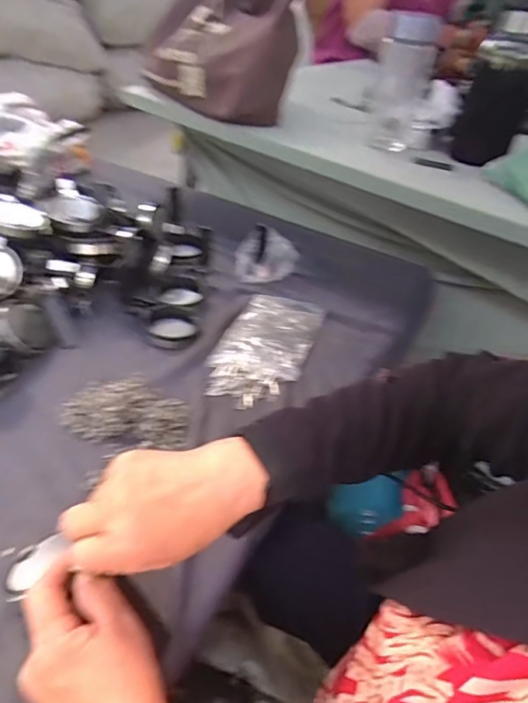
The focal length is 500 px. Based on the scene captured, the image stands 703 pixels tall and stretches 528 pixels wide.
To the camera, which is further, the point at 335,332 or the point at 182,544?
the point at 335,332

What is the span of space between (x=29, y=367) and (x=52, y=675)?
14.75 inches

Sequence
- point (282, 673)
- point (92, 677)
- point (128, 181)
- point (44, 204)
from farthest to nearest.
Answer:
point (128, 181), point (44, 204), point (282, 673), point (92, 677)

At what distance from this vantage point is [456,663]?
0.260 metres

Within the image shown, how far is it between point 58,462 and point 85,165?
77.1 cm

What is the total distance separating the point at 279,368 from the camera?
2.034 feet

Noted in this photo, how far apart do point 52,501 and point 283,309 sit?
0.394 m

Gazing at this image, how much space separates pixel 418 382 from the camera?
0.395 m

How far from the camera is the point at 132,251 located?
0.780m

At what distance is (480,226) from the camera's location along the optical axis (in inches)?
24.59

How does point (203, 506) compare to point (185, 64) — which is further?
point (185, 64)

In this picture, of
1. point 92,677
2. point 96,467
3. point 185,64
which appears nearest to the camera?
point 92,677

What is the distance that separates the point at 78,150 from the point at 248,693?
1027mm

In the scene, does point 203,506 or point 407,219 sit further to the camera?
point 407,219

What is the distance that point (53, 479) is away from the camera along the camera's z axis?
483 mm

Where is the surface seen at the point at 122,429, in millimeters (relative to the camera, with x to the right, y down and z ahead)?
(-148, 82, 523)

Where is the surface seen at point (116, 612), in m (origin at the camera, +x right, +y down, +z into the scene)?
(-0.097, 0.172, 0.329)

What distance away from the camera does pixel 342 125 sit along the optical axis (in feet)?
2.798

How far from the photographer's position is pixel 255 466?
35.1 cm

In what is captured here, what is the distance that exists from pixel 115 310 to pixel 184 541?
422 mm

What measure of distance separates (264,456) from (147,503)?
0.289ft

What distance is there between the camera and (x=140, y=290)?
28.05 inches

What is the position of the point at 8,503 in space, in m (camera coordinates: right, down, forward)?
(-0.237, 0.141, 0.463)
